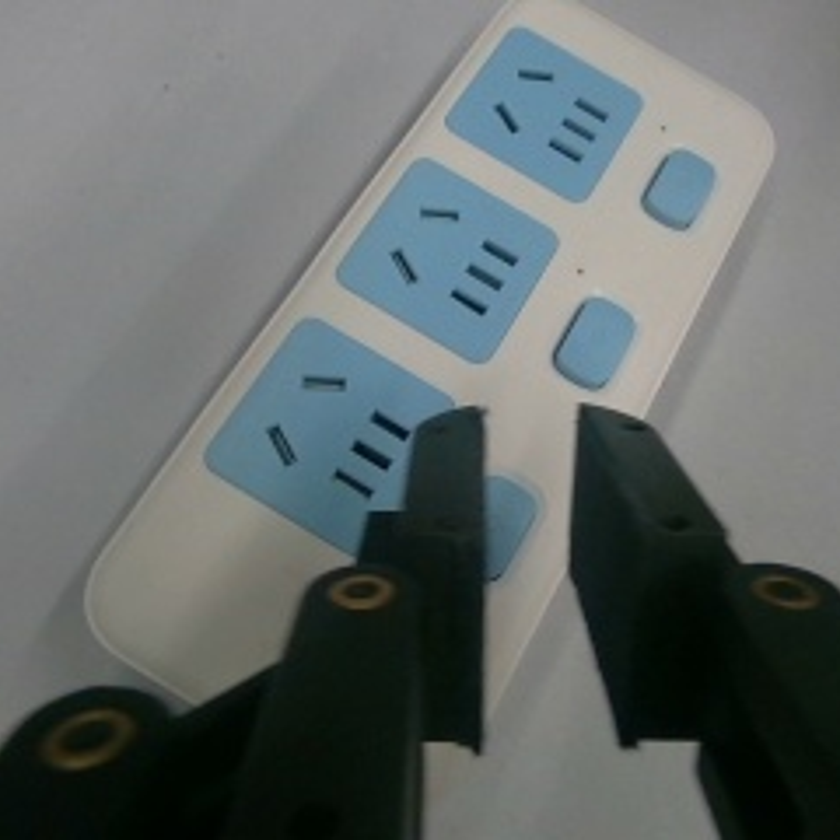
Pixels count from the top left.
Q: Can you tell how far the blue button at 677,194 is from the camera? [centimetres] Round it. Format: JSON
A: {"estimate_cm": 16}
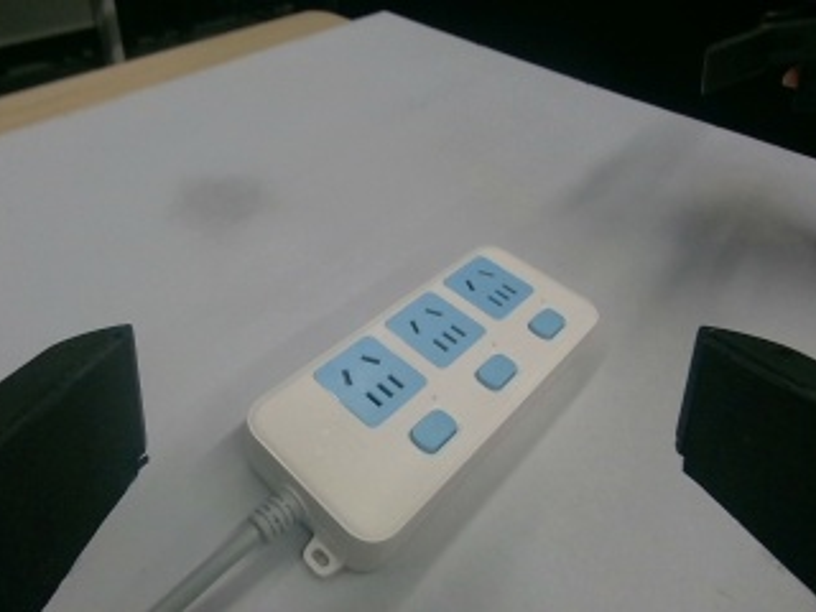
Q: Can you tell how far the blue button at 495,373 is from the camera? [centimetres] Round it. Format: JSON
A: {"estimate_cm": 23}
